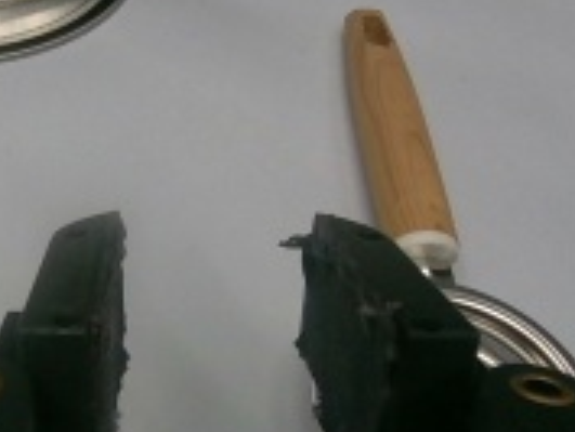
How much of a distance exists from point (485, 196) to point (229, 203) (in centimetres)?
8.8

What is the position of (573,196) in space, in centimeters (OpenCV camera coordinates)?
(9.5, -0.6, 26.5)

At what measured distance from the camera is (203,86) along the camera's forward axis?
0.263 metres

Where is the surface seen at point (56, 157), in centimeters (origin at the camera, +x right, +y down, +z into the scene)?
(-7.7, -2.0, 22.7)

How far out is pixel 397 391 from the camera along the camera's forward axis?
7.7cm

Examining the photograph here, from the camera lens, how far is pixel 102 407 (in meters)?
0.075

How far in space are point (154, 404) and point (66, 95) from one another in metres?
0.121

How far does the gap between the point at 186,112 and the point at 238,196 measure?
0.136 ft

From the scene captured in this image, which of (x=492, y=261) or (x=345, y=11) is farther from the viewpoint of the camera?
(x=345, y=11)

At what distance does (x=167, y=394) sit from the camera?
18.5 cm

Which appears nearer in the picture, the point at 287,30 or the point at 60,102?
the point at 60,102

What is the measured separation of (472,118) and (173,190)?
0.119 metres

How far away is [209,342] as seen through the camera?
0.198 m

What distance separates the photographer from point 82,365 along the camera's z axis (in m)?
0.071

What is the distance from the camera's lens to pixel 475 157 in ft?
0.878

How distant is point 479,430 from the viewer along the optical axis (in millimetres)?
74

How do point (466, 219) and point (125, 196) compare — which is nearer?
point (125, 196)

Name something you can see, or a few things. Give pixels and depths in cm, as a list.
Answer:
- wood-handled utensil [397,128]: 24.2 cm
